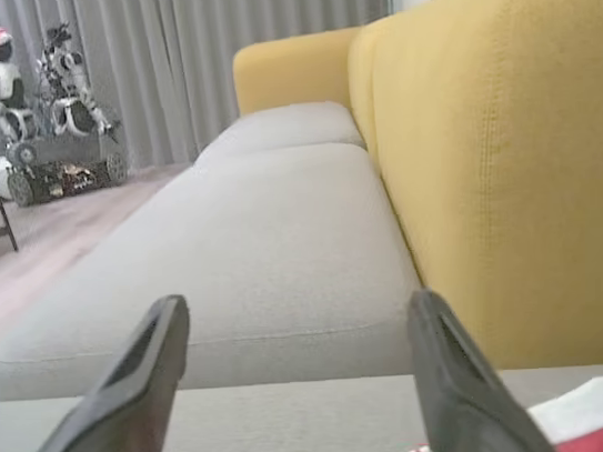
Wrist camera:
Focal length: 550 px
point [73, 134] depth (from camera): 337 centimeters
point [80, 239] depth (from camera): 235 centimeters
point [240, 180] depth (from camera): 123 centimeters
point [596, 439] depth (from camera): 20 centimeters
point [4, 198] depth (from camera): 335 centimeters
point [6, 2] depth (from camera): 362 centimeters
